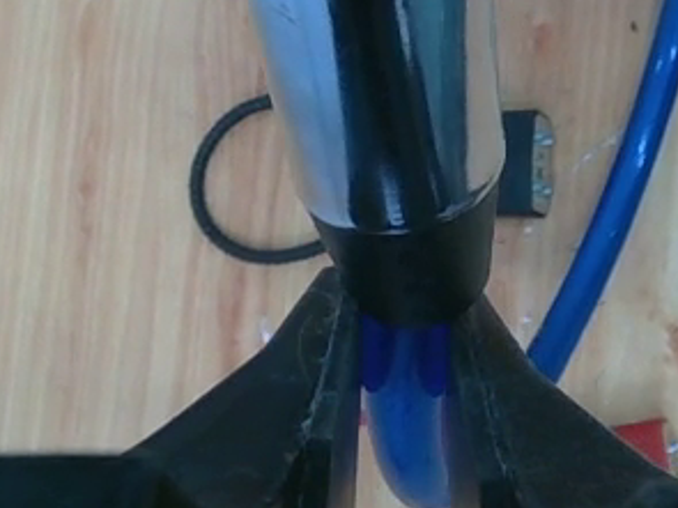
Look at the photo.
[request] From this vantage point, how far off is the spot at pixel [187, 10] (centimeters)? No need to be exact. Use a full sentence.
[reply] The camera sees the spot at pixel [187, 10] at a depth of 39 cm.
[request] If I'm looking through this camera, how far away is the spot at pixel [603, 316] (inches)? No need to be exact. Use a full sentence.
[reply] The spot at pixel [603, 316] appears at a camera distance of 12 in.
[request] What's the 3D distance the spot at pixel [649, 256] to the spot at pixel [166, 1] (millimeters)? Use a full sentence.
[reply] A straight line from the spot at pixel [649, 256] to the spot at pixel [166, 1] would be 211 mm long.
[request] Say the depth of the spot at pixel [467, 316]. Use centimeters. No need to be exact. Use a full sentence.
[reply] The z-distance from the camera to the spot at pixel [467, 316] is 12 cm.
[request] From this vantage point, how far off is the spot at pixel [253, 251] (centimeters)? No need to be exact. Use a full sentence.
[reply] Along the camera's viewing axis, the spot at pixel [253, 251] is 37 cm out.
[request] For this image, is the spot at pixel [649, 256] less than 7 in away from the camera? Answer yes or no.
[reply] No
